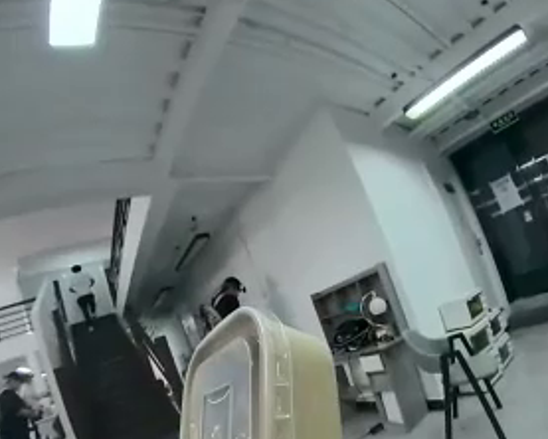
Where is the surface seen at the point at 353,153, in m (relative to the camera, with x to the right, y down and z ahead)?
(0.730, -0.640, 2.896)

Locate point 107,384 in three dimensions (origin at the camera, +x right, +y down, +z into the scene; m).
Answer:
(-2.757, 2.481, 3.959)

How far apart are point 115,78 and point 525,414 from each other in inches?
142.68

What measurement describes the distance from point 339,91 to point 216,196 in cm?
196.9

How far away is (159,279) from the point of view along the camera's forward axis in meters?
5.645

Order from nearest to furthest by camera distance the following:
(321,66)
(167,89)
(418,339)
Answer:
1. (418,339)
2. (167,89)
3. (321,66)

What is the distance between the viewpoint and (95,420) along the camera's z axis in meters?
3.425

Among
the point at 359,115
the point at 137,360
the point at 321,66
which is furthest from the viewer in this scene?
the point at 137,360

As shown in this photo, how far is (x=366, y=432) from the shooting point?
6.844ft

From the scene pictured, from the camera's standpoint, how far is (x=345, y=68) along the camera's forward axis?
2780 mm

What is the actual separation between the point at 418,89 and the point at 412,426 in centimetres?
326.4

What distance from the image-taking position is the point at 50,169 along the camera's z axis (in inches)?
92.99

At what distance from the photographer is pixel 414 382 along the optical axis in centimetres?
209.1

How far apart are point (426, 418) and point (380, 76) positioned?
3.216 m

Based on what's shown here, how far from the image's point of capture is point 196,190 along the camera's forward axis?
12.349 ft

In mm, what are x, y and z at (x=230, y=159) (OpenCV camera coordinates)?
(-478, -680, 3476)

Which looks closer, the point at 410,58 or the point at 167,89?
the point at 167,89

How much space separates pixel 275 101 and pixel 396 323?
7.423 ft

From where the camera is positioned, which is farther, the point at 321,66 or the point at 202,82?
the point at 321,66

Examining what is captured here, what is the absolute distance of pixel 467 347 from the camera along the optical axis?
184.9 cm

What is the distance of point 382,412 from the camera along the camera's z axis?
2.045 m

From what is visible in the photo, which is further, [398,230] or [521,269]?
[521,269]

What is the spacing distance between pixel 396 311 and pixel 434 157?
287.4cm
